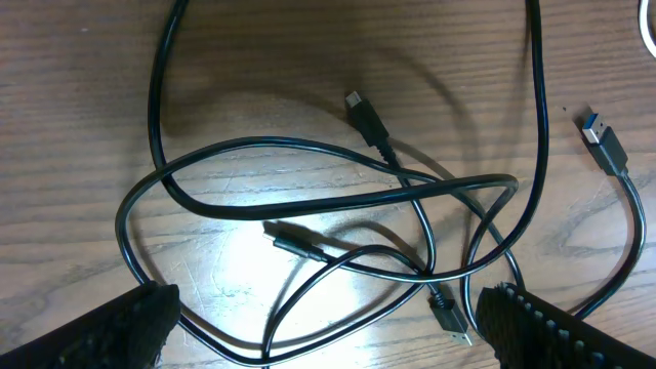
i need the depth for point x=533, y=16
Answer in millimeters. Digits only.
165
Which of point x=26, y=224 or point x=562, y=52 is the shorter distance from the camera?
point x=26, y=224
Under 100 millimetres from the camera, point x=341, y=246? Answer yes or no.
no
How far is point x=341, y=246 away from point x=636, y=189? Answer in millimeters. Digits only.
185
